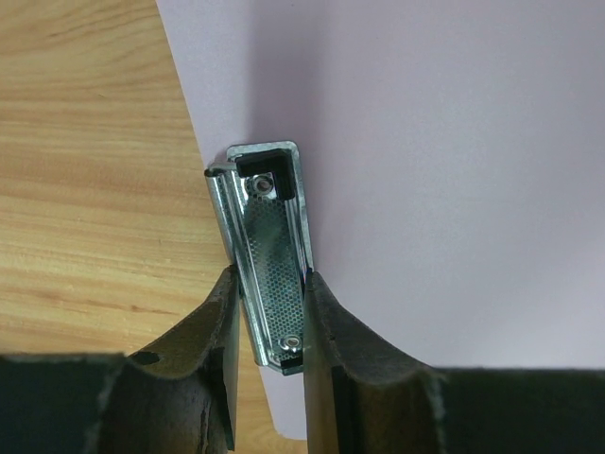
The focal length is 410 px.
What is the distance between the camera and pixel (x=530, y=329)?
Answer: 16.2 cm.
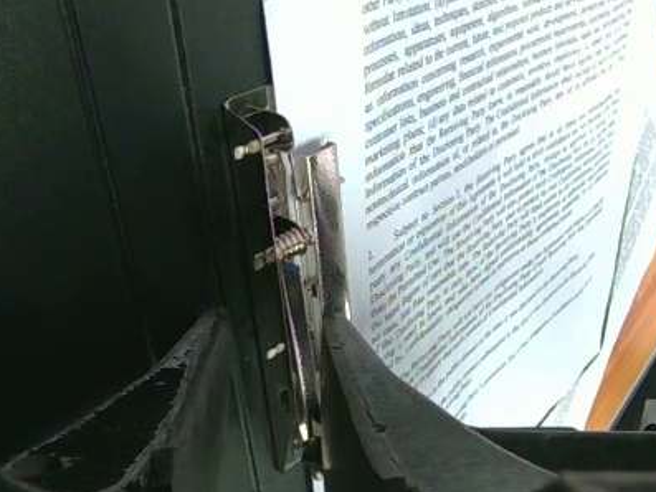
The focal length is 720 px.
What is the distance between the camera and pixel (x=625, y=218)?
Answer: 35.3 cm.
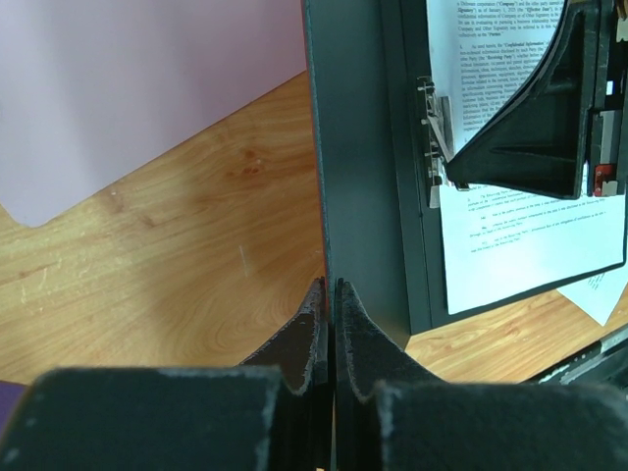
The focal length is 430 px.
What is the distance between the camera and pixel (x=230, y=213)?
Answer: 28.8 cm.
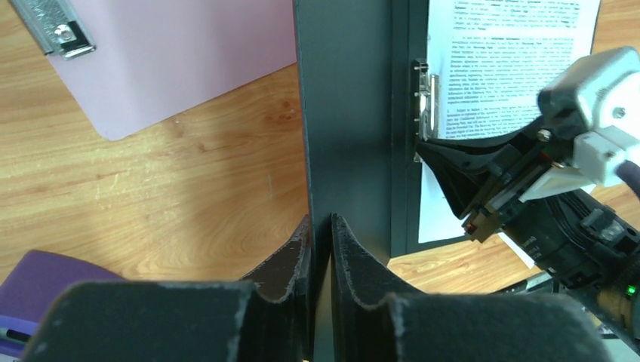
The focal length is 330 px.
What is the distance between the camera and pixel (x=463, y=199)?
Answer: 28.5 cm.
